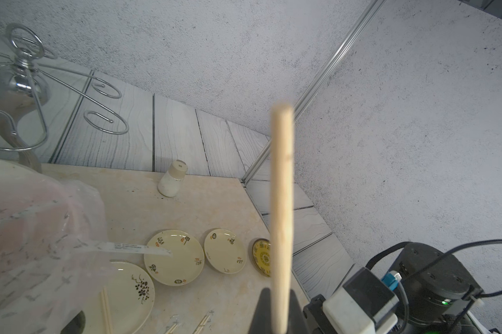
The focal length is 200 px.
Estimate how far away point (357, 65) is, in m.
0.725
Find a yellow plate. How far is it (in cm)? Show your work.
Pixel: (262, 245)
Edges: (261, 238), (261, 272)
Apparent size = 272 - 238 = 34 px
Physical size ≈ 11.9 cm
Depth = focal length · physical size / apparent size = 200 · 11.9 / 34 = 70.0 cm
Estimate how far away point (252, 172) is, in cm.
96.1
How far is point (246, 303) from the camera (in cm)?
57.3
